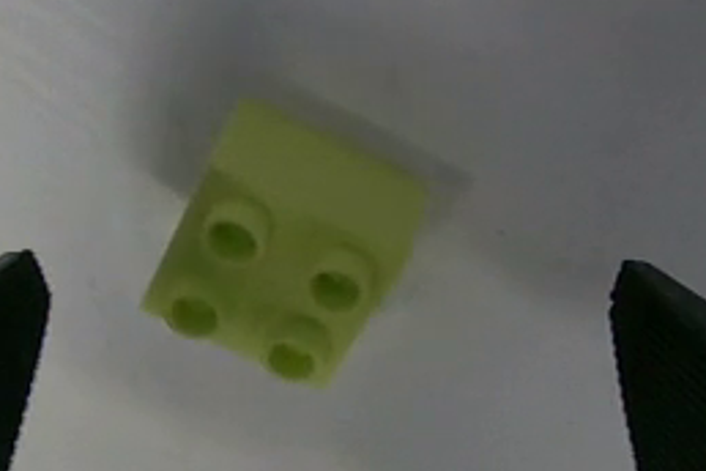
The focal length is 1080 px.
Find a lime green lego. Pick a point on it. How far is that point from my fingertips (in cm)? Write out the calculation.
Where the fingertips would meet: at (323, 276), depth ≈ 14.9 cm
Lime green lego: at (288, 253), depth ≈ 15.1 cm
Forward = object depth − fingertip depth = 15.1 − 14.9 = 0.2 cm
Right of the fingertips ≈ -0.5 cm
Down from the fingertips ≈ -0.3 cm
Straight-line distance = √(forward² + right² + down²) = √(0.2² + (-0.5)² + (-0.3)²) = 0.6 cm
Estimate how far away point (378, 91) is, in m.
0.156
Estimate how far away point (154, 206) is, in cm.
17.5
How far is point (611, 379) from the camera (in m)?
0.179
